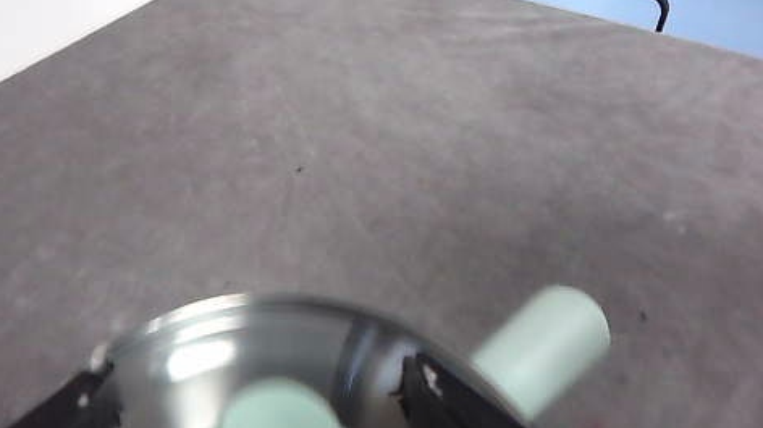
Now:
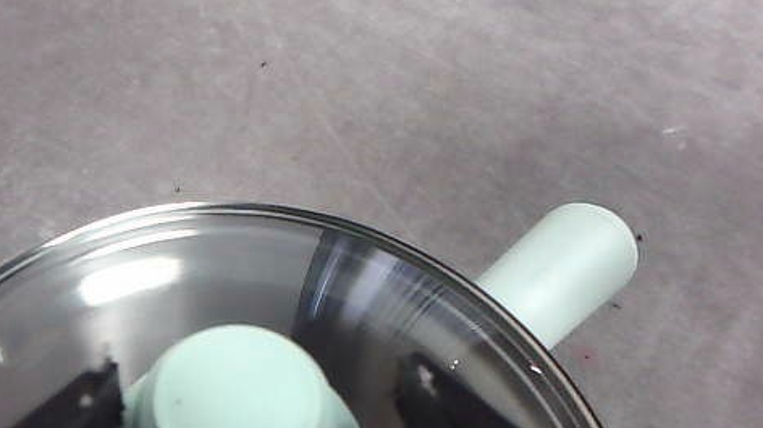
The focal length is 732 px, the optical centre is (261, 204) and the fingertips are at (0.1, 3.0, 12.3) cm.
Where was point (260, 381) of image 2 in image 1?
[296, 423]
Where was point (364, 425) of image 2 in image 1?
out of view
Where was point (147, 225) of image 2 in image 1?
[204, 315]
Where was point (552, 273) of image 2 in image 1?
[534, 349]
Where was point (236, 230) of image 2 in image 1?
[279, 319]
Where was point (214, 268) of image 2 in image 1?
[262, 349]
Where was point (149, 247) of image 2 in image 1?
[213, 334]
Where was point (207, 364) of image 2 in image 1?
[260, 411]
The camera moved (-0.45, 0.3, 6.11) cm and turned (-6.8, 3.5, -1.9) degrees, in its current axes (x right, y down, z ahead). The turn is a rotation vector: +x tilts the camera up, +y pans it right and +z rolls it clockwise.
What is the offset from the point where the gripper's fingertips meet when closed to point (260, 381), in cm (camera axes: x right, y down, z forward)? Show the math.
Match in image 1: (296, 423)
Lens distortion: small
With the camera's turn undone = (296, 423) rotated by (6.8, -3.5, 1.9) degrees = (245, 331)
Shift in y = 331 - 381 = -50 px
Pixels from centre = 331 - 204 = 127 px
Depth = (focal length * move down - pixels from centre * move ahead) / shift = (732 * 0.3 - 127 * 6.11) / (-50) = (219.6 - 775.97) / (-50) = -556.37 / (-50) = 11.1 cm
Right of the camera = (x - centre x) * depth / focal length = (260 - 261) * 11.1 / 732 = 0.0 cm
Down from the camera = (y - centre y) * depth / focal length = (381 - 204) * 11.1 / 732 = 2.7 cm
Offset = (right, down, depth) - fingertips = (0.0, 2.7, 11.1) - (0.1, 3.0, 12.3) = (-0.1, -0.3, -1.2) cm
Between the fingers? yes
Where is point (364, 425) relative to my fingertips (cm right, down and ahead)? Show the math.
Match in image 1: out of view, so can't triangulate
Estimated depth ~ 17.8 cm
Right of the camera = (x - centre x) * depth / focal length = (364 - 261) * 17.8 / 732 = 2.5 cm
Down from the camera = (y - centre y) * depth / focal length = (425 - 204) * 17.8 / 732 = 5.4 cm
Offset = (right, down, depth) - fingertips = (2.5, 5.4, 17.8) - (0.1, 3.0, 12.3) = (2.4, 2.4, 5.5) cm
Between the fingers? no
